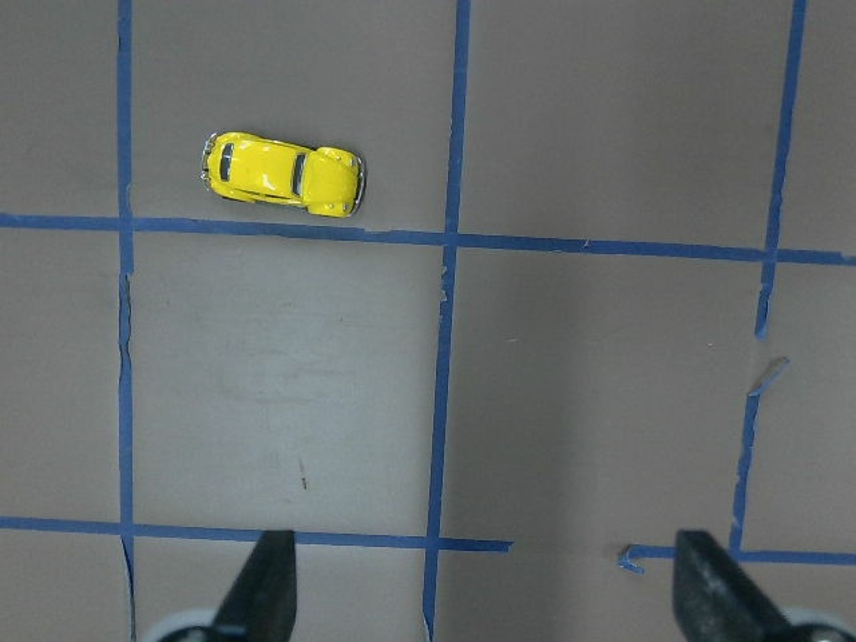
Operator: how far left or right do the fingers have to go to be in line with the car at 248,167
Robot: Roughly 13.8 cm left.
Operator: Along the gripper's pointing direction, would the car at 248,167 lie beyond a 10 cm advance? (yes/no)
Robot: Yes.
